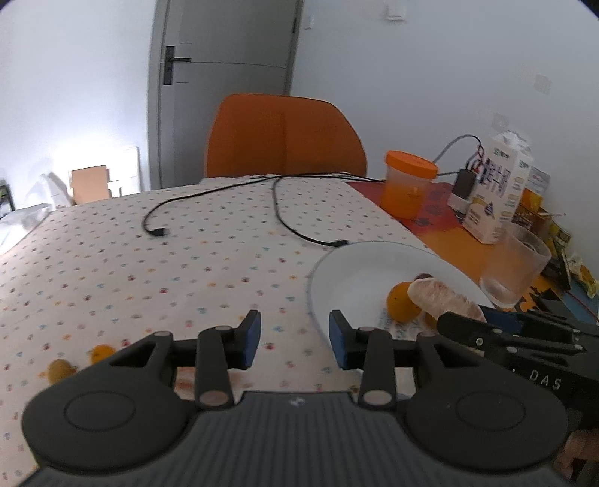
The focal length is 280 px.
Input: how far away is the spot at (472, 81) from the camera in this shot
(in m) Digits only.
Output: 0.628
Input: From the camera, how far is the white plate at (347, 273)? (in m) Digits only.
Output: 0.284
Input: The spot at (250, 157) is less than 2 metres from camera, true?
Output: yes
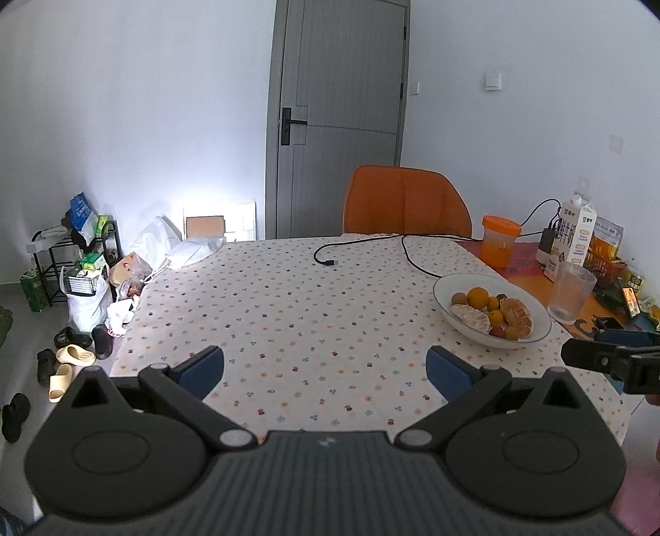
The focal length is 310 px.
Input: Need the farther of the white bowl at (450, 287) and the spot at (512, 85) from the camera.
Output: spot at (512, 85)
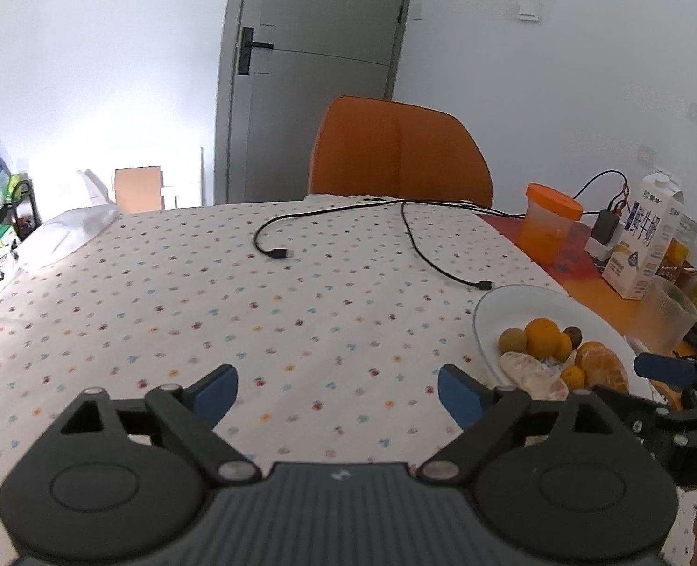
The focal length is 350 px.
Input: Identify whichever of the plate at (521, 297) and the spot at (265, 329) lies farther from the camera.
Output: plate at (521, 297)
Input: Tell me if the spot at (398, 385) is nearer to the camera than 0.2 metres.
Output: no
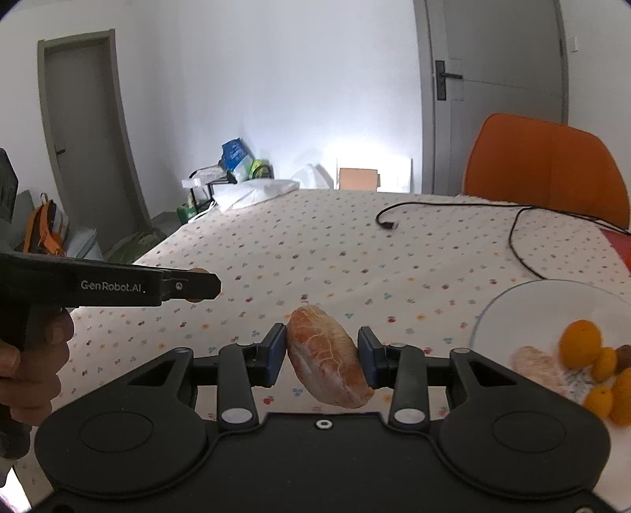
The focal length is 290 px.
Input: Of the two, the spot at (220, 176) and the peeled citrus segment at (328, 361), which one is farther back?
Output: spot at (220, 176)
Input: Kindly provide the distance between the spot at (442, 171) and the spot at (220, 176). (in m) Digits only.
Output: 1.440
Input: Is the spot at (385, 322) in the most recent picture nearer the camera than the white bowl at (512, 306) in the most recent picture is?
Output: no
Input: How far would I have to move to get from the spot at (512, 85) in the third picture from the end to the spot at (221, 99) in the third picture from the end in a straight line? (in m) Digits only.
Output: 1.505
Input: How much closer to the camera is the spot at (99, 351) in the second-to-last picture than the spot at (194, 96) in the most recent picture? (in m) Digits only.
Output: 1.592
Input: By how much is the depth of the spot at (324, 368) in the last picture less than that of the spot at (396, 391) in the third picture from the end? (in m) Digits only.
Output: 0.207
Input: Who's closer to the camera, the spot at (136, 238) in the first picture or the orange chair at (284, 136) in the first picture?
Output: spot at (136, 238) in the first picture
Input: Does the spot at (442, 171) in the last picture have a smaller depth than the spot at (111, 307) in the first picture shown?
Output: no
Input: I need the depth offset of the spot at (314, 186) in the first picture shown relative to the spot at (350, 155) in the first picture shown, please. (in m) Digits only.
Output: -0.238
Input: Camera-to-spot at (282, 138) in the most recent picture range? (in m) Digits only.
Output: 1.793
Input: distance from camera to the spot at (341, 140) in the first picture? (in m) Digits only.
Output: 0.766
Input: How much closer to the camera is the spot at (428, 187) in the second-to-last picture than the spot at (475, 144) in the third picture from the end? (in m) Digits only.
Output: 0.420
